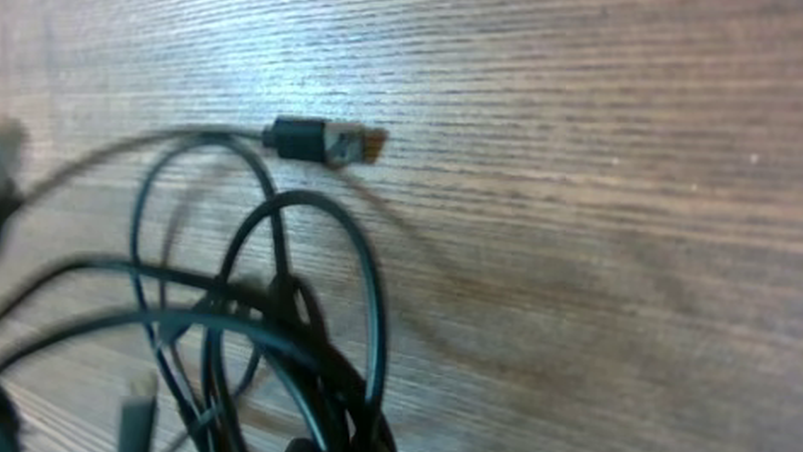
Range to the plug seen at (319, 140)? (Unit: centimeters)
18.6
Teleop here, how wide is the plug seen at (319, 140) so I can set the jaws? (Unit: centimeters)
1.4
